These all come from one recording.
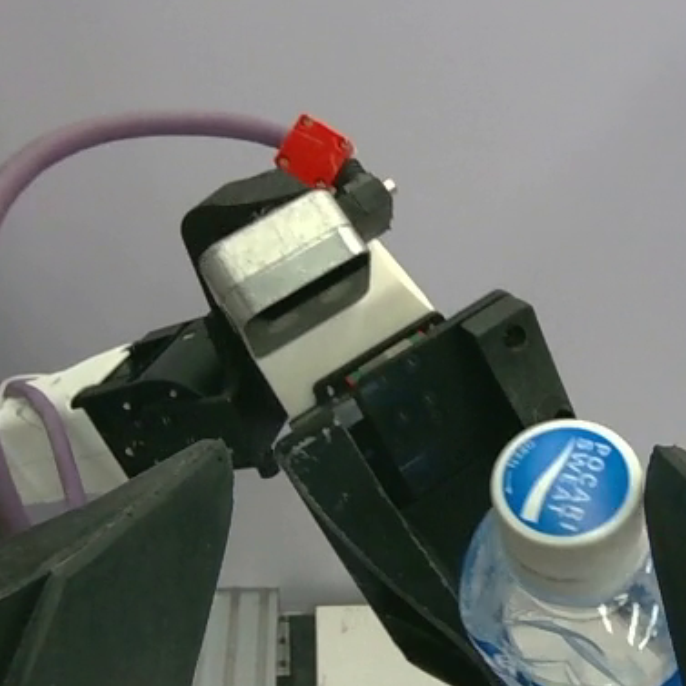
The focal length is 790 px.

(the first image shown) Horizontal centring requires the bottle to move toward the left.
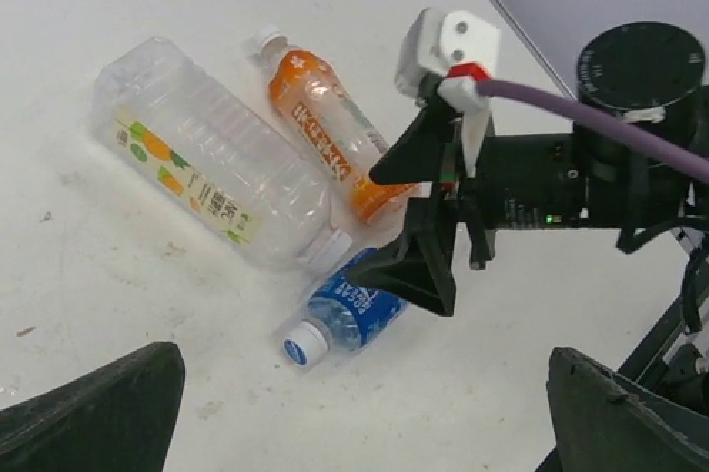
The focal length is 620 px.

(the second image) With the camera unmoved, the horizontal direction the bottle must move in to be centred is right.
